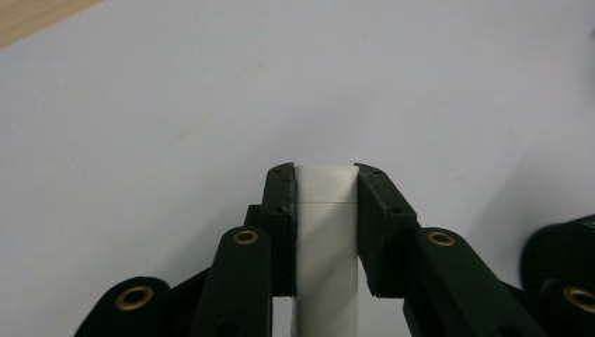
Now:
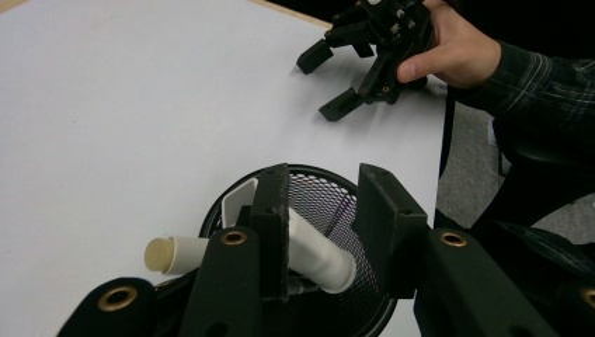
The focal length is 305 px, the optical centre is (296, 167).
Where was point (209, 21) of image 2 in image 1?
out of view
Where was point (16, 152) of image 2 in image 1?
[309, 51]
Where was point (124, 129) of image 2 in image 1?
[406, 54]
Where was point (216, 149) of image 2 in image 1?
[504, 102]
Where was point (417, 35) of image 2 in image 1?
out of view
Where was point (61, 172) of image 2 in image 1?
[350, 82]
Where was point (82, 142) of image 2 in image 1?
[367, 56]
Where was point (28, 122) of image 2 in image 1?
[316, 24]
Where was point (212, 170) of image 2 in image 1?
[502, 124]
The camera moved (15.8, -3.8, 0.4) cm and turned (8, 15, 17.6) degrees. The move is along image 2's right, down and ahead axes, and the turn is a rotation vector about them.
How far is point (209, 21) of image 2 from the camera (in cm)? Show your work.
In image 1: out of view, so can't triangulate
Depth ≈ 41.2 cm
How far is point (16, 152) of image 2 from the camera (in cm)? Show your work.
In image 1: (309, 51)
Lens distortion: small
Without the rotation = (309, 51) rotated by (-8, -15, -17.6) degrees = (201, 108)
Disparity in x = 201 − 16 = 185 px
Pixels from centre = 201 − 296 = -95 px
Depth = (focal length × move right − pixels from centre × move ahead) ÷ disparity = (305 × 15.8 − (-95) × 0.4) ÷ 185 = (4819 − (-38)) ÷ 185 = 4857 ÷ 185 = 26.3 cm
